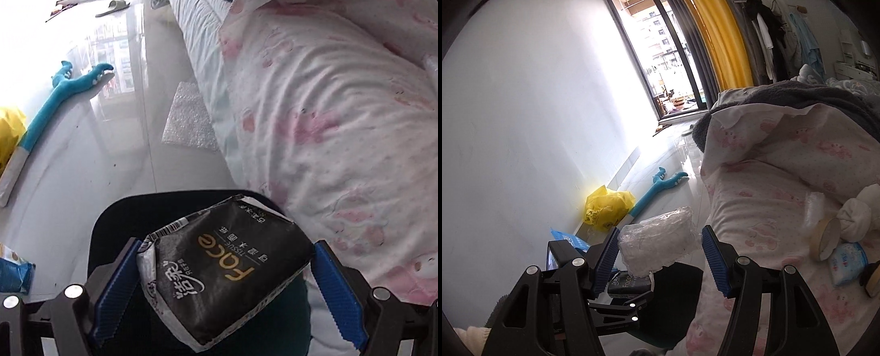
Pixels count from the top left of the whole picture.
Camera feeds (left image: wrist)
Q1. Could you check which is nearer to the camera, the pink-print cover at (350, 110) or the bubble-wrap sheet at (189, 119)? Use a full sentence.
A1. Between the pink-print cover at (350, 110) and the bubble-wrap sheet at (189, 119), the one that comes first in depth is the pink-print cover.

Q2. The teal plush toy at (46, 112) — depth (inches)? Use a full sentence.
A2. The teal plush toy at (46, 112) sits 25.7 in from the camera.

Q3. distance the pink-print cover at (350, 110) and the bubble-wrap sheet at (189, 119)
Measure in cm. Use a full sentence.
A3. Measured in 3D, the distance from the pink-print cover at (350, 110) to the bubble-wrap sheet at (189, 119) is 59.6 cm.

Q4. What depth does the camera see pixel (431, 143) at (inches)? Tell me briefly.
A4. Pixel (431, 143) appears at a camera distance of 5.5 in.

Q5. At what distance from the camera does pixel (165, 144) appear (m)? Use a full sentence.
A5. Relative to the camera, pixel (165, 144) sits at a depth of 0.672 m.

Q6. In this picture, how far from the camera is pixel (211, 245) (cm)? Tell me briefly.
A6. Pixel (211, 245) is at a depth of 10.5 cm.

